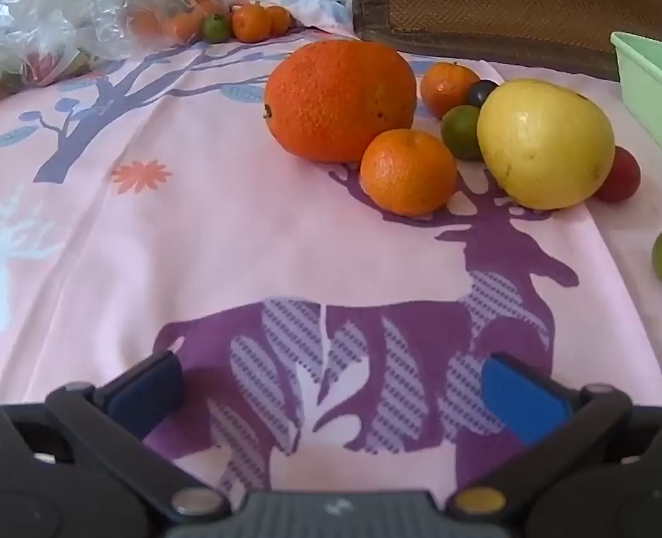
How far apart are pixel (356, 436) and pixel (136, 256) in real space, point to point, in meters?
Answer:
0.115 meters
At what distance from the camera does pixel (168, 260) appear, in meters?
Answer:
0.185 meters
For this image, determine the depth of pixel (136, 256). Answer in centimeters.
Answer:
18.7 centimeters
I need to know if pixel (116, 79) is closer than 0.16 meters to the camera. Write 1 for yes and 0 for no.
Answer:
0
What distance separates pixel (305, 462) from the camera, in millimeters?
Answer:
130 millimeters
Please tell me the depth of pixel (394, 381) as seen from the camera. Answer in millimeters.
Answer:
149 millimeters
